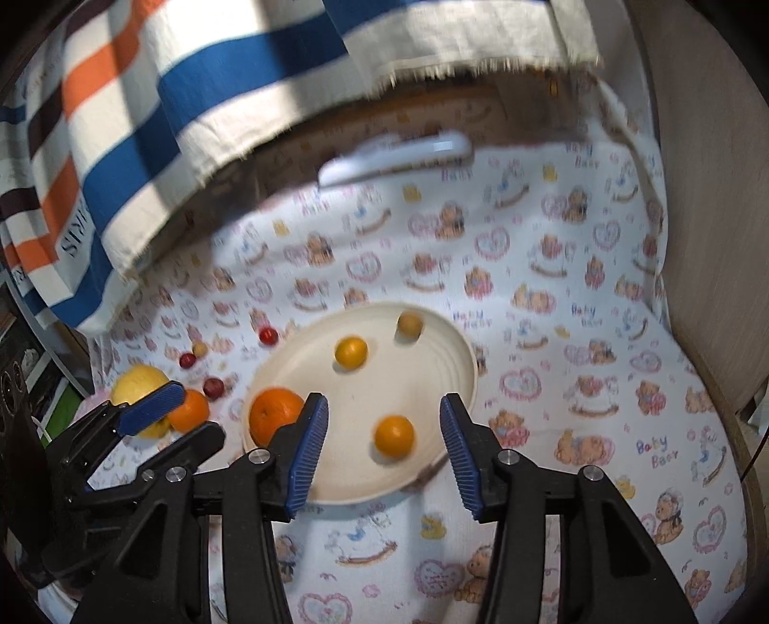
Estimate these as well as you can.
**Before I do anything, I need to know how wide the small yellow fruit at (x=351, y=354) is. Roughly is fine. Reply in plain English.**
About 3 centimetres across.

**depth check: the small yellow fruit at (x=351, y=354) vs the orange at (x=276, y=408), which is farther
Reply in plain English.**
The small yellow fruit is deeper.

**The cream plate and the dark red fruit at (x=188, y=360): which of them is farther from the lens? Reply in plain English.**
My answer is the dark red fruit.

